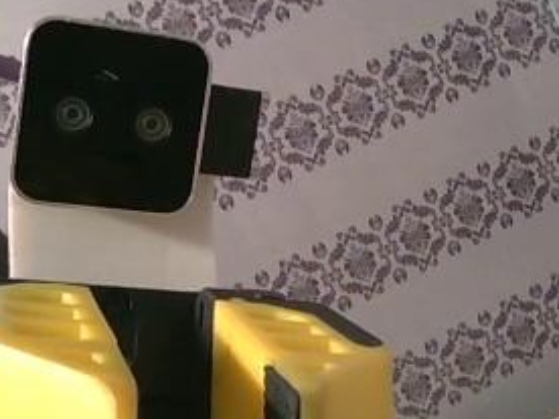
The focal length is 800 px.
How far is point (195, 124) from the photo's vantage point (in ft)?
0.62

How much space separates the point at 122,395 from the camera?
9.7cm

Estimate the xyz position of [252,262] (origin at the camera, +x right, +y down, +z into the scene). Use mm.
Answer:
(-25, 48, 737)

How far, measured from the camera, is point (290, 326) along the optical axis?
0.15 m

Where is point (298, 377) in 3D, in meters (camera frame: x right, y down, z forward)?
(0.003, 0.023, 0.110)

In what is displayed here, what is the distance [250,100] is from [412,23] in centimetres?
59.6

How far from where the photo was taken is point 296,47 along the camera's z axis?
28.92 inches

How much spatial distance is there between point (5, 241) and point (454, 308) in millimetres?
584

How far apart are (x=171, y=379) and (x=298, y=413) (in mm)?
77

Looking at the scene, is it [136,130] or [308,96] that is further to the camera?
[308,96]

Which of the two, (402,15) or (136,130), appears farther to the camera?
(402,15)

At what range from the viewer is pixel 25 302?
0.14 m

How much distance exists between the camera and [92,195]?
184mm

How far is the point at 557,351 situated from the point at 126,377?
0.77m

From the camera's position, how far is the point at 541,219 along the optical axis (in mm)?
789

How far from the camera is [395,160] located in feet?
2.49

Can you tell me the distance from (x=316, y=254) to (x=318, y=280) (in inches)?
0.98

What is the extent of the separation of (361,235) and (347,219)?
0.02 meters

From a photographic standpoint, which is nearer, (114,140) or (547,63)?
(114,140)

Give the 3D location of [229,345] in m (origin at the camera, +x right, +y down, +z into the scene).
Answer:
(-0.009, 0.025, 0.147)

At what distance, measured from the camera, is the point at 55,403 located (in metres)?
0.10
